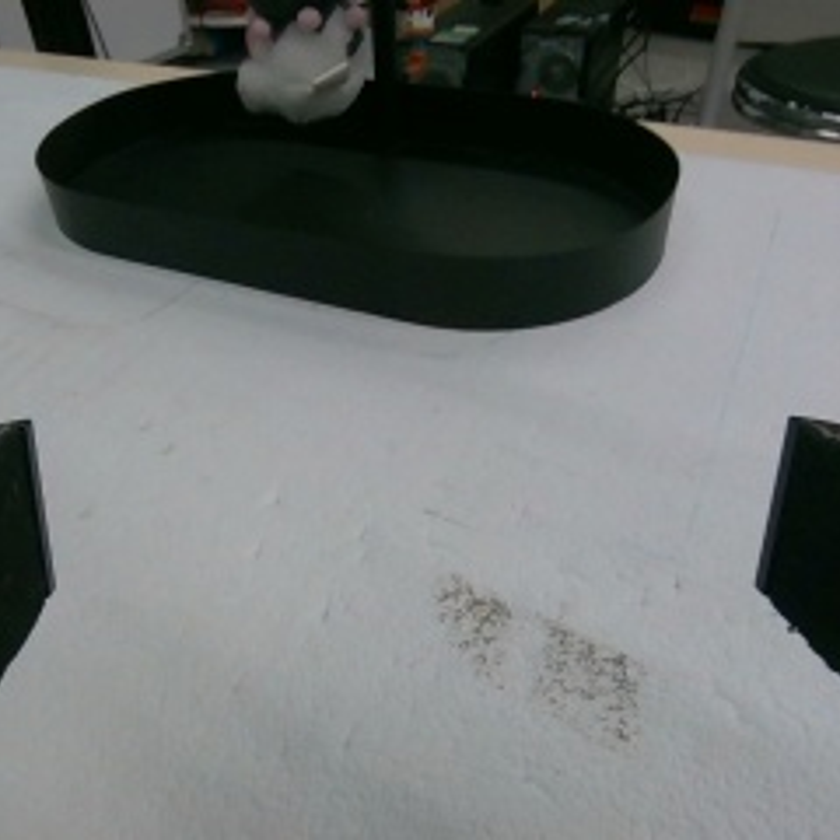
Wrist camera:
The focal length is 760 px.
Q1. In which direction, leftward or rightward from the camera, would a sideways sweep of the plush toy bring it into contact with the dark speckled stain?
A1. rightward

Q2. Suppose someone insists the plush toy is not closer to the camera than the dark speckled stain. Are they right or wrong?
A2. right

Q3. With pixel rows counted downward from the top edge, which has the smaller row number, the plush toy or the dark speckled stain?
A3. the plush toy

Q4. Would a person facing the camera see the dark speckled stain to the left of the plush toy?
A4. yes

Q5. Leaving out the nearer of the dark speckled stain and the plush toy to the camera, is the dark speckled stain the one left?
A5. no

